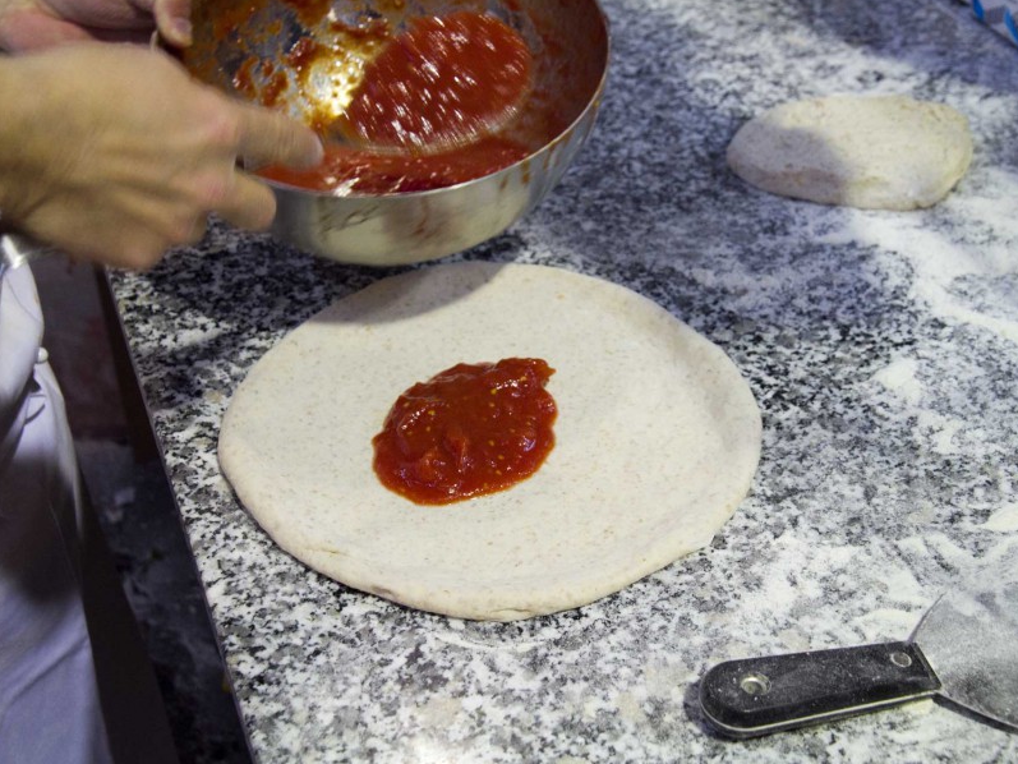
Compute the real length of the black scraper handle. Report lengths in cm. Digits only.
11
which one closer to camera, the black scraper handle or the floured dough ball?
black scraper handle
What is the longest measurement of the raw pizza dough disc @ (540,527), in cm? Digits only.
30
